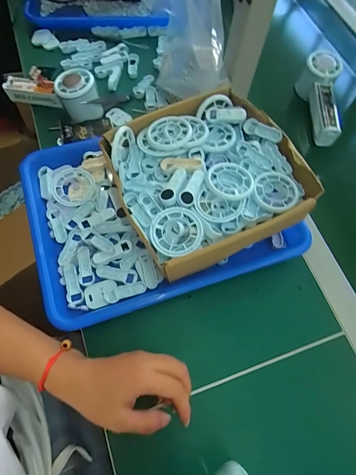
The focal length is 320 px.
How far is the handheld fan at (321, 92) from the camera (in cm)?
51.1
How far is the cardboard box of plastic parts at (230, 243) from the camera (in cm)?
40.3
